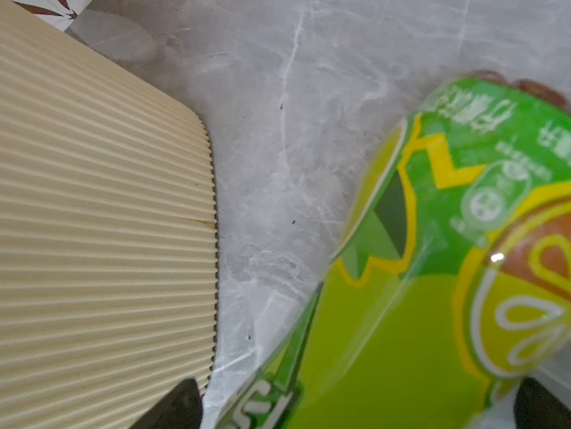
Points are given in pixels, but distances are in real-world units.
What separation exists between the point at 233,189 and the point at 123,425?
0.111 meters

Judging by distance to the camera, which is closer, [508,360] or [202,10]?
[508,360]

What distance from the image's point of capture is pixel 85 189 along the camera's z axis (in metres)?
0.150

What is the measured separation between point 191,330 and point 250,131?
104 mm

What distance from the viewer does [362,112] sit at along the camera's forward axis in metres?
0.154

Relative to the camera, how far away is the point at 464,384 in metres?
0.065

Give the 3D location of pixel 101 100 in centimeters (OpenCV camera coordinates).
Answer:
(-7.9, -4.8, 16.7)

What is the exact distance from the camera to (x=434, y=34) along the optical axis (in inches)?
5.38

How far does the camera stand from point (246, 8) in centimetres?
21.8

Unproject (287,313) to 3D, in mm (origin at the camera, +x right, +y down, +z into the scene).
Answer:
(3, 45, 165)

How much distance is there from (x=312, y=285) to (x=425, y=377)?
94mm

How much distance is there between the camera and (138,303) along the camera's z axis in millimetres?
159

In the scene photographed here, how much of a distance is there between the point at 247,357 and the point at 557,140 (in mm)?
162

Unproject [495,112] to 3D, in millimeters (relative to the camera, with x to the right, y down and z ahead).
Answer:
(44, -20, 62)

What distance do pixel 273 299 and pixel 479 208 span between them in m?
0.128

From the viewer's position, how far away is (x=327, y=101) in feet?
0.552

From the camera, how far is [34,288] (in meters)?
0.131

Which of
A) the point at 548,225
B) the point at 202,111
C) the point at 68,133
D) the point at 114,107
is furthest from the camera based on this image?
the point at 202,111

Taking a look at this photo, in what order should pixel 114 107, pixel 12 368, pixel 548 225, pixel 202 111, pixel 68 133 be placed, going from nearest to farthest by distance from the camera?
pixel 548 225 < pixel 12 368 < pixel 68 133 < pixel 114 107 < pixel 202 111

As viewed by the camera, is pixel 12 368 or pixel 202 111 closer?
pixel 12 368

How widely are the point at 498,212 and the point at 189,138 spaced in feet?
0.592

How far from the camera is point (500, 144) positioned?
0.192 ft

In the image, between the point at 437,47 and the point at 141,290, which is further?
the point at 141,290
